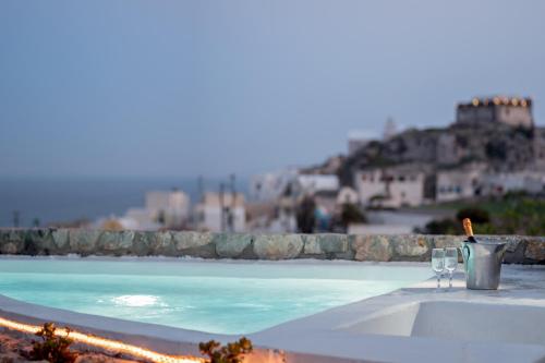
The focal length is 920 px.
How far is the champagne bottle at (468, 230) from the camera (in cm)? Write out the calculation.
Edges: (466, 217), (471, 242)
True size ≈ 13.7 cm
Size in the image = sqrt((471 - 466)^2 + (242 - 217)^2) = 25 px
Depth = focal length * true size / size in the image = 920 * 13.7 / 25 = 504.2 cm
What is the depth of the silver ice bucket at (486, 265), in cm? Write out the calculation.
Edges: (482, 240), (482, 289)
True size ≈ 25.7 cm
Size in the image = 289 - 240 = 49 px
Depth = focal length * true size / size in the image = 920 * 25.7 / 49 = 482.5 cm
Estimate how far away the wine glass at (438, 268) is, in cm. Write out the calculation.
Edges: (437, 248), (437, 287)
True size ≈ 20.6 cm
Size in the image = 287 - 248 = 39 px
Depth = focal length * true size / size in the image = 920 * 20.6 / 39 = 485.9 cm
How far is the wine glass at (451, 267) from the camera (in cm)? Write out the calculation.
Edges: (451, 247), (451, 287)
True size ≈ 21.1 cm
Size in the image = 287 - 247 = 40 px
Depth = focal length * true size / size in the image = 920 * 21.1 / 40 = 485.3 cm
